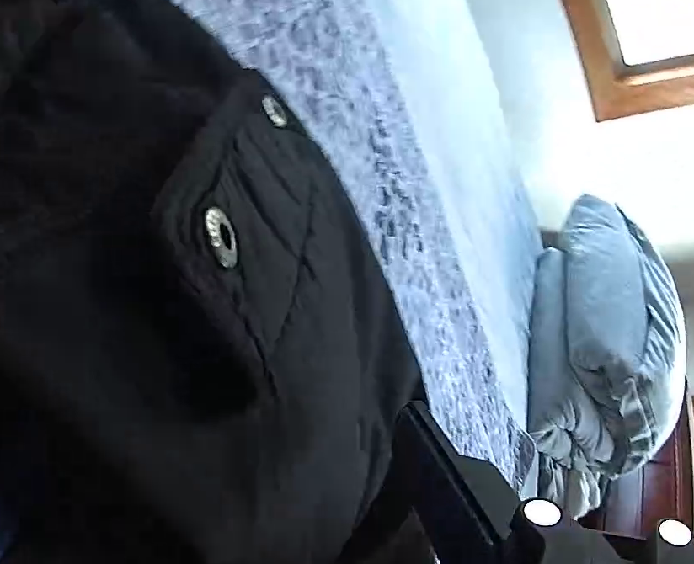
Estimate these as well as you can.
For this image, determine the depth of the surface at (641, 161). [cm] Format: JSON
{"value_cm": 204.8}
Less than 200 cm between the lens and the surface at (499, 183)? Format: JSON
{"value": true}
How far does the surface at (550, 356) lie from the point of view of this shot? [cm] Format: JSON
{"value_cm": 134.7}
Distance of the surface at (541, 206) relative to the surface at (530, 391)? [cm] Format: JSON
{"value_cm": 119.0}
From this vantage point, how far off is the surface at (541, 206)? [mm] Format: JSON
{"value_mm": 2243}
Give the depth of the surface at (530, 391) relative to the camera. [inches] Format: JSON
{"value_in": 51.6}
